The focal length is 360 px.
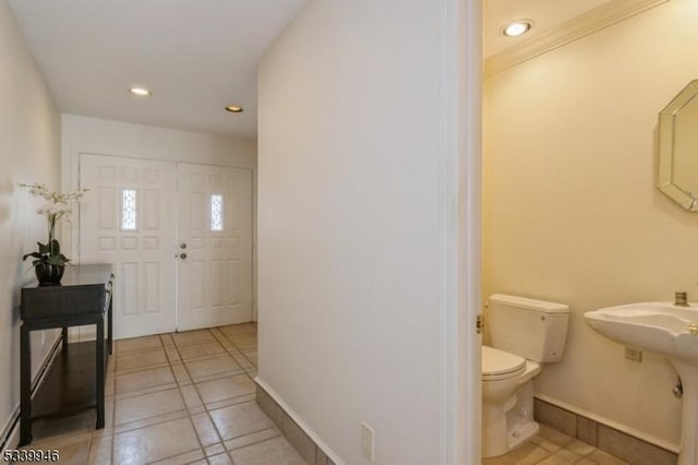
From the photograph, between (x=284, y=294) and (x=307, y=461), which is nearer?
(x=307, y=461)

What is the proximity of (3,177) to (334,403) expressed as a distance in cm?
200

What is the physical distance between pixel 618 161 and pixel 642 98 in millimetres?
314

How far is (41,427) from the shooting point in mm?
2150

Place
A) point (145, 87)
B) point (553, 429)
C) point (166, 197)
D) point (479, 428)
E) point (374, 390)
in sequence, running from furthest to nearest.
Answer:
point (166, 197) > point (145, 87) > point (553, 429) > point (374, 390) > point (479, 428)

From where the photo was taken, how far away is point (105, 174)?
12.6ft

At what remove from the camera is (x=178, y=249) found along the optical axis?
166 inches

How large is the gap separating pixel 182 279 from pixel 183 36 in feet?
9.44

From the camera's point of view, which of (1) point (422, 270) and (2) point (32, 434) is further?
(2) point (32, 434)

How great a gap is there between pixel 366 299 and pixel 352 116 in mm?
765

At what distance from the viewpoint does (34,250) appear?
2.52 metres

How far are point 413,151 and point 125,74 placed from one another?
255 cm

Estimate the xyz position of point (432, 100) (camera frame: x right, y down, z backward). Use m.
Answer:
(0.27, -0.42, -1.16)

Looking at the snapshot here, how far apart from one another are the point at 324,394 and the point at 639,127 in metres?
2.07

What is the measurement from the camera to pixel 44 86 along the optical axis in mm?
2807

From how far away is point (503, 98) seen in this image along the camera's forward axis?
8.07 feet

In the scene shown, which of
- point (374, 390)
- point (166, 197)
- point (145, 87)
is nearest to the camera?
point (374, 390)

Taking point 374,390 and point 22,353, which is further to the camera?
point 22,353

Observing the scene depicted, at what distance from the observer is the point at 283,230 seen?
2.18m

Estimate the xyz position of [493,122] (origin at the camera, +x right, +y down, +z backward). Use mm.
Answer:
(1003, -761, -2523)

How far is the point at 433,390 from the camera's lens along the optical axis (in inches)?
45.4

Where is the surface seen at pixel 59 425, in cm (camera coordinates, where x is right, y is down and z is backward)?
(-173, 115, -217)

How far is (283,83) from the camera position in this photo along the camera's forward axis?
7.09 feet
